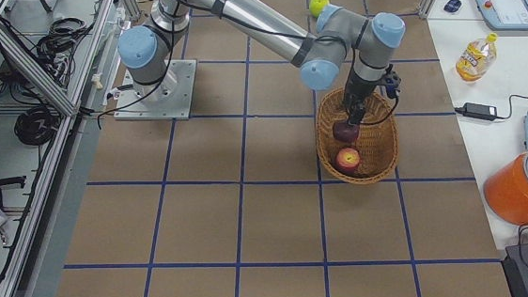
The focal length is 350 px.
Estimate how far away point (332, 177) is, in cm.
106.3
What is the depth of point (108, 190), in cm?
105.0
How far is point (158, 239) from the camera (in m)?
0.979
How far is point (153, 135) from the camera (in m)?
1.145
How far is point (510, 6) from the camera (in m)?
1.519
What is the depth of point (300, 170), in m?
1.079
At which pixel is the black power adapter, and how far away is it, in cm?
(482, 112), 126.0 cm
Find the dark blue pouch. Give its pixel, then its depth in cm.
(454, 5), 151.9 cm
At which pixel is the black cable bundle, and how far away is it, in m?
(38, 125), 1.985 m
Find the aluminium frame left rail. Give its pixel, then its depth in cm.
(23, 56), 159.9 cm
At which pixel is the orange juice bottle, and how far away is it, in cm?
(479, 54), 125.9 cm
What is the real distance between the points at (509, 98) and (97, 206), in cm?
147.2
